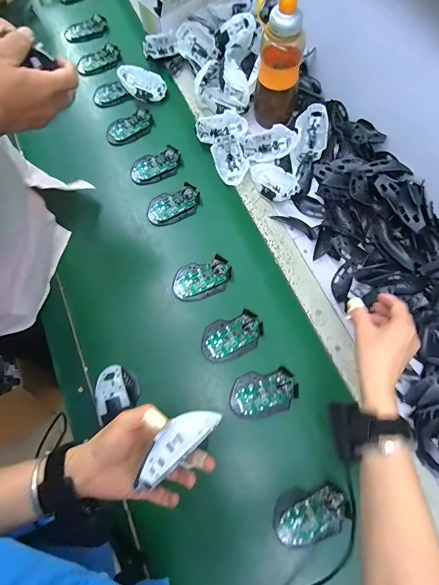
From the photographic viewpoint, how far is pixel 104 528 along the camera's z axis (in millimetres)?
356

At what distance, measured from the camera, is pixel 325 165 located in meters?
0.70

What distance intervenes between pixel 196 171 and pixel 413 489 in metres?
0.66

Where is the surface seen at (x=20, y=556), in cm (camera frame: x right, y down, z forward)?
(-14.8, 19.7, 24.6)

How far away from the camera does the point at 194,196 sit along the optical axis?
0.69 m

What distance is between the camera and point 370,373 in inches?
14.89

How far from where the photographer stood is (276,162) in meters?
0.72

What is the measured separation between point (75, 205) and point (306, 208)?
46.8 cm

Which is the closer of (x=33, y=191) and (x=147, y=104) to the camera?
(x=33, y=191)

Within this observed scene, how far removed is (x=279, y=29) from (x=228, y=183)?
0.895 feet

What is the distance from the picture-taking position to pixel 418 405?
538 mm

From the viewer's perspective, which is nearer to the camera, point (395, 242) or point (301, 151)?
point (395, 242)

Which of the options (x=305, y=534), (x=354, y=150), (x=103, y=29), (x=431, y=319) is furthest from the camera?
(x=103, y=29)

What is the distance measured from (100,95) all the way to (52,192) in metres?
0.37

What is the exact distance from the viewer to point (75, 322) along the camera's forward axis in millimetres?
656

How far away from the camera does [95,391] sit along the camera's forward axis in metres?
0.56

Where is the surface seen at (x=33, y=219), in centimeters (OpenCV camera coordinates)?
(-32.6, -12.8, 57.8)

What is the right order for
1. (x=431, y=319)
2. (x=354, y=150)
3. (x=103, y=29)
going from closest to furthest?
1. (x=431, y=319)
2. (x=354, y=150)
3. (x=103, y=29)

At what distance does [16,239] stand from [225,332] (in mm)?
377

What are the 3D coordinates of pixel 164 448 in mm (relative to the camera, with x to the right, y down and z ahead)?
(-58, 165, 349)

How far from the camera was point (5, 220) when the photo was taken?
0.49 m

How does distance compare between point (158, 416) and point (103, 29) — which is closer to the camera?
point (158, 416)

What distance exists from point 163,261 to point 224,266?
128 millimetres
